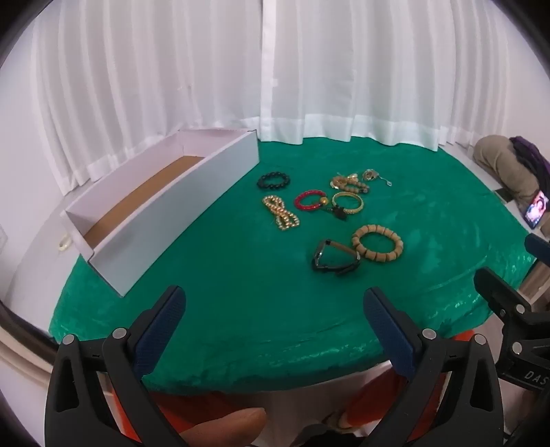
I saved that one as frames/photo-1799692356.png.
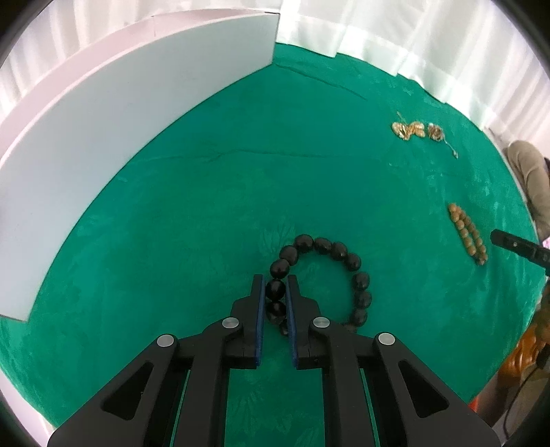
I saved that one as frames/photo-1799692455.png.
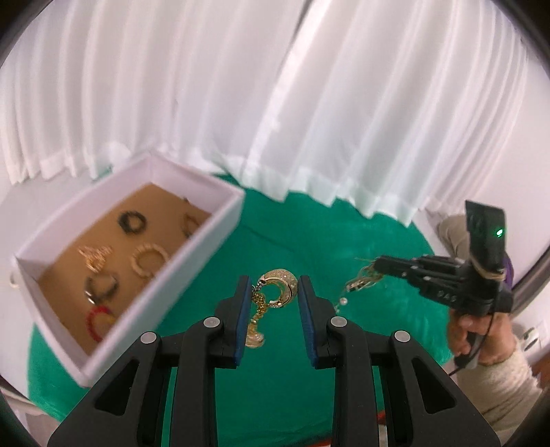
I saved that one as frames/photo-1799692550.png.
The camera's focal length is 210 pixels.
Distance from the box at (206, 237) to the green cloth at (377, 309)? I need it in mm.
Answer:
436 mm.
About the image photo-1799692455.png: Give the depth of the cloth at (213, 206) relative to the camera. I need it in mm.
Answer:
156 mm.
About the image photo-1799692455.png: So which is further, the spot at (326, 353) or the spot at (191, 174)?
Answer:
The spot at (191, 174).
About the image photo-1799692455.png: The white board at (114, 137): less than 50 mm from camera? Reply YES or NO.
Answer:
NO.
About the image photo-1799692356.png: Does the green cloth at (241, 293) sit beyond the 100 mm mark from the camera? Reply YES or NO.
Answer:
YES.
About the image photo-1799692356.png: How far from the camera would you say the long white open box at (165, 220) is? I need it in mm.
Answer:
341 mm.
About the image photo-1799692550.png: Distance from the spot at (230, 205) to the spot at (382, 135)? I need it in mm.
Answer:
531 mm.
